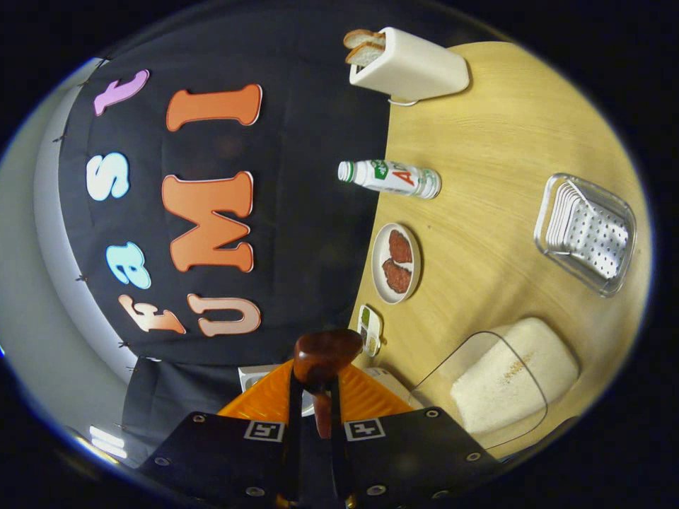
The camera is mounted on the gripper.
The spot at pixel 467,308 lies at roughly 0.328 m from the camera.
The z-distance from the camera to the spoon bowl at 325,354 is 0.089 m.
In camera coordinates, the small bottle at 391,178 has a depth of 0.354 m.
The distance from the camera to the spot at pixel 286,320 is 0.848 m.
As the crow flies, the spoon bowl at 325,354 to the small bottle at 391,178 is 0.341 m.
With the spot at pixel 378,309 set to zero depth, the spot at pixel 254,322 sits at 0.135 m.
